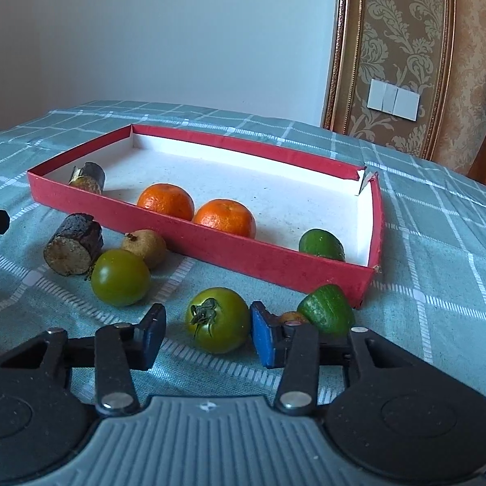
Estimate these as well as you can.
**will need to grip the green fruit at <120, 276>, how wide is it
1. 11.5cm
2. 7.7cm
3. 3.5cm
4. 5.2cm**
3

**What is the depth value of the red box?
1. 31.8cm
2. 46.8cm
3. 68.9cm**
1

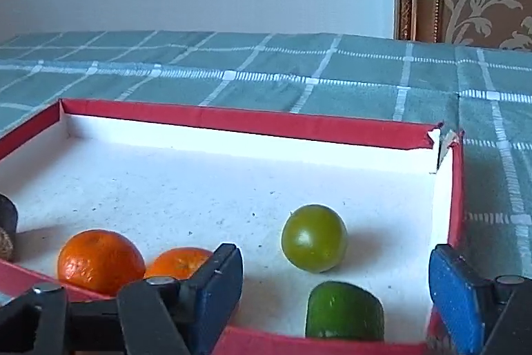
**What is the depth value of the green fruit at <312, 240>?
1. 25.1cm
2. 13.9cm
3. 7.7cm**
1

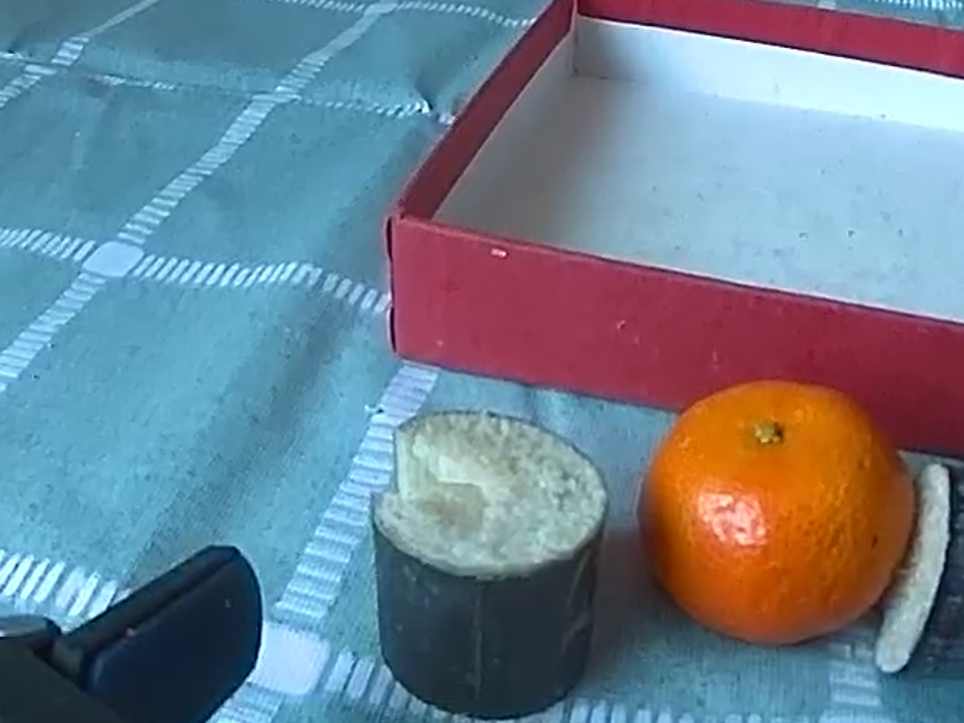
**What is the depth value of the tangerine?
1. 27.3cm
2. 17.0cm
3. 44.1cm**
2

